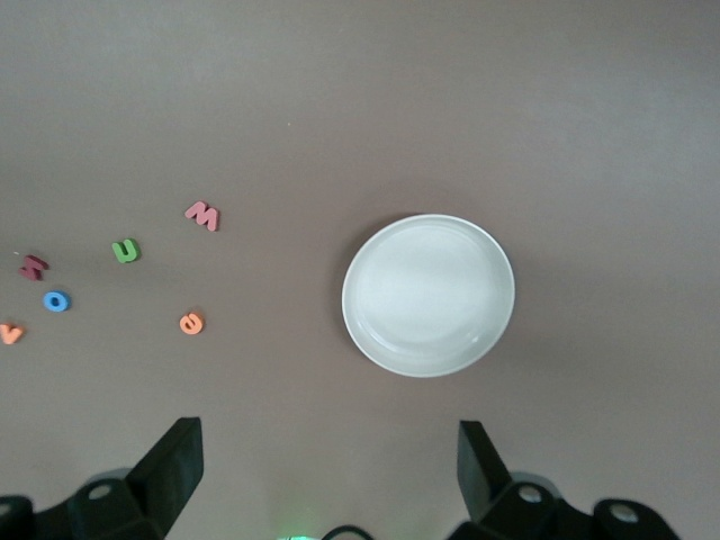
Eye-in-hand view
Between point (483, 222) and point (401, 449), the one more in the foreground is point (483, 222).
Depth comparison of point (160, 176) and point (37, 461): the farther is point (37, 461).
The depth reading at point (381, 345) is 52.8 cm.
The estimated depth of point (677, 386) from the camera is 57.0 cm.
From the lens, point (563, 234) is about 50.4 cm away.
